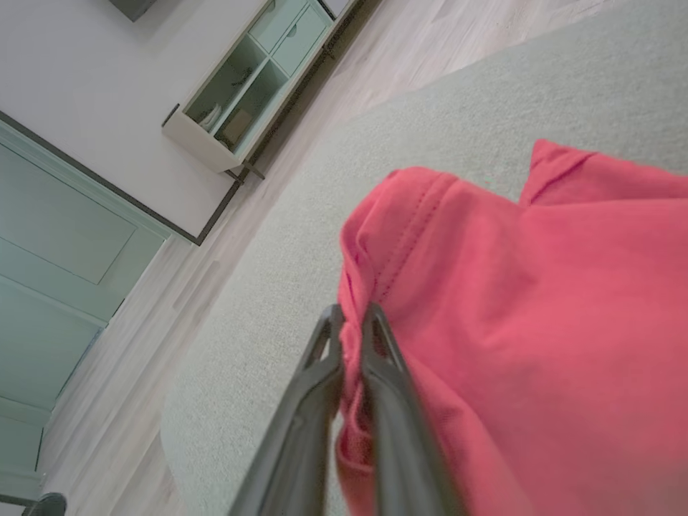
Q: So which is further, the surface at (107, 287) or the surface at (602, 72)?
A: The surface at (107, 287).
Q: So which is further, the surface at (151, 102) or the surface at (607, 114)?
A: The surface at (151, 102).
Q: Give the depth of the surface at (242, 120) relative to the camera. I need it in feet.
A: 6.8 feet.
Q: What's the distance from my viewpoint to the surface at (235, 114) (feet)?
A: 6.7 feet.
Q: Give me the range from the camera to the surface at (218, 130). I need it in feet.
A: 6.6 feet.
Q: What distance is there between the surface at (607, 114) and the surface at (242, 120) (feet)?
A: 7.0 feet.
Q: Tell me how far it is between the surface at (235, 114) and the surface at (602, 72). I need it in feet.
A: 6.9 feet.
